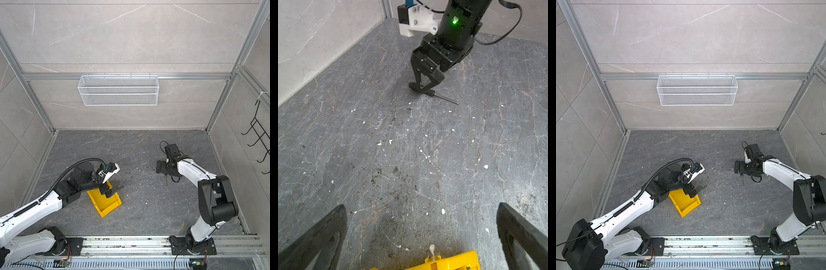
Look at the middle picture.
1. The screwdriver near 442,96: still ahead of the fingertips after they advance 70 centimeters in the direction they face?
No.
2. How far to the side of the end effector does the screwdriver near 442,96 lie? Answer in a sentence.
In the left-right direction, the screwdriver near 442,96 is displaced from the claw by 5.8 centimeters to the right.
